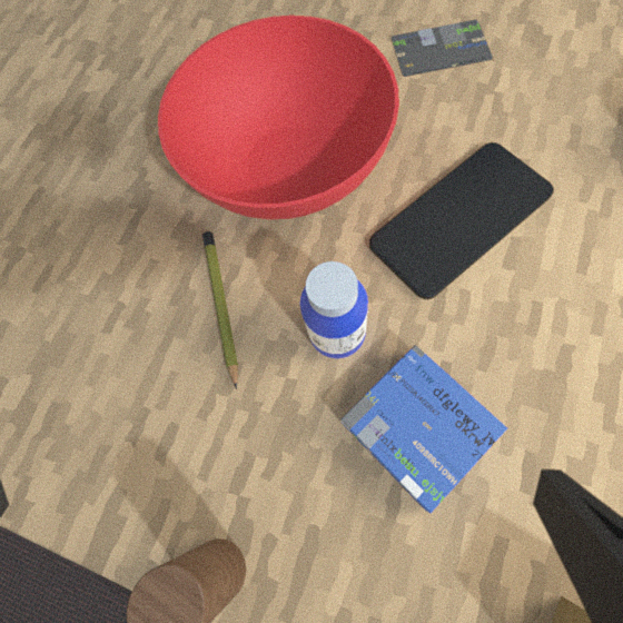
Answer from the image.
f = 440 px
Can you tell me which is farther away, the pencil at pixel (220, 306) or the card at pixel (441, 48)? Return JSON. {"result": "card"}
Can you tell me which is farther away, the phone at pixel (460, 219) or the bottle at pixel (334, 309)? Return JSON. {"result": "phone"}
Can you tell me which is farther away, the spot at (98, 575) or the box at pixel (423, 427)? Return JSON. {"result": "spot at (98, 575)"}
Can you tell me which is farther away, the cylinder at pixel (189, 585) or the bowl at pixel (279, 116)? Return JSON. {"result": "bowl"}
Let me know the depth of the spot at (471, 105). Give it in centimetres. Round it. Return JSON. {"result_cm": 40}
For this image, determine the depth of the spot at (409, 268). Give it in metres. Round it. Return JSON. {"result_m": 0.34}
